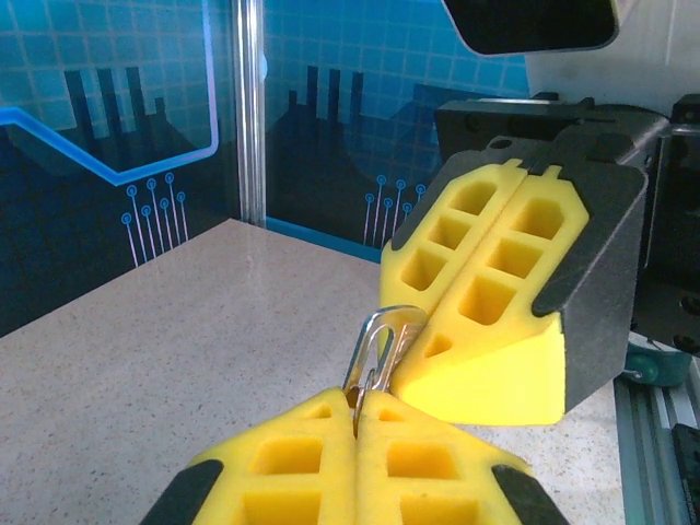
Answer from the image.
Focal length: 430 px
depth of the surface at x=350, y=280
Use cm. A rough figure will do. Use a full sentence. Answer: The surface at x=350, y=280 appears at a camera distance of 70 centimetres.
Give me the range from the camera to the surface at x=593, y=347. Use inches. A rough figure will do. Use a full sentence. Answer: The surface at x=593, y=347 lies at roughly 4 inches from the camera.
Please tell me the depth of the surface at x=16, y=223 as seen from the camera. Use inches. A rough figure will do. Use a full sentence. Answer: Seen from the camera, the surface at x=16, y=223 lies at a depth of 20 inches.
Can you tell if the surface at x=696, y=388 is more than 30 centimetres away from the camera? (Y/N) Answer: Y.
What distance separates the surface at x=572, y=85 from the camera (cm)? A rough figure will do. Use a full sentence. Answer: The surface at x=572, y=85 has a depth from the camera of 12 centimetres.
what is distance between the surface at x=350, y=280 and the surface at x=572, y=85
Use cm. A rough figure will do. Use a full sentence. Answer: A string stretched from the surface at x=350, y=280 to the surface at x=572, y=85 would measure 59 centimetres.
